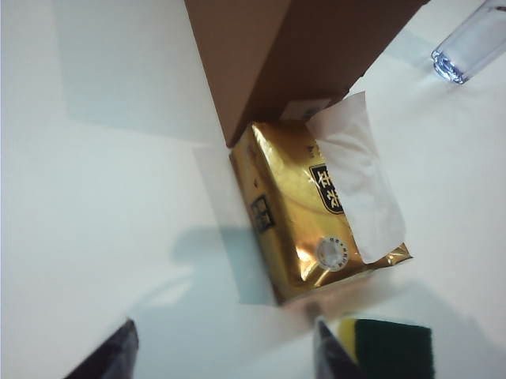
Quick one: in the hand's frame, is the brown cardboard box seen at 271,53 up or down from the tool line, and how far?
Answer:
4.6 cm up.
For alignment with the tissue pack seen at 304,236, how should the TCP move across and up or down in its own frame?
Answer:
4.0 cm right, then 7.3 cm down.
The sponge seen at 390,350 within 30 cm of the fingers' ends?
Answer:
Yep.
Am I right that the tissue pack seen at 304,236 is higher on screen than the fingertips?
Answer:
Yep.
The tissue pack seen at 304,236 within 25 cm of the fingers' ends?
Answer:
Yep.
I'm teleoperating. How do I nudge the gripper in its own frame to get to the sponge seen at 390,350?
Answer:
10.7 cm right, then 15.9 cm down, then 11.6 cm forward.
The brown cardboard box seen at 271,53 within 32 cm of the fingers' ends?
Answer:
Yep.
